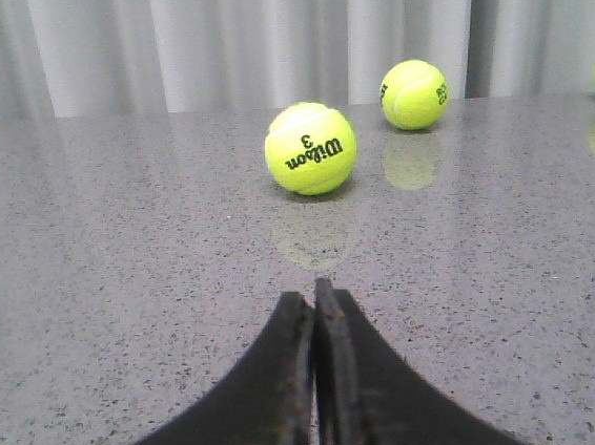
Determine whether pixel 282,234 or pixel 552,419 is closer to the camera.
Answer: pixel 552,419
closer to camera: pixel 140,327 or pixel 566,242?
Answer: pixel 140,327
Give me the depth of pixel 324,372.
Answer: ~4.1 inches
From the camera, how far is pixel 267,332?
Answer: ~4.0 inches
Say the depth of pixel 39,253.
Answer: ~13.3 inches
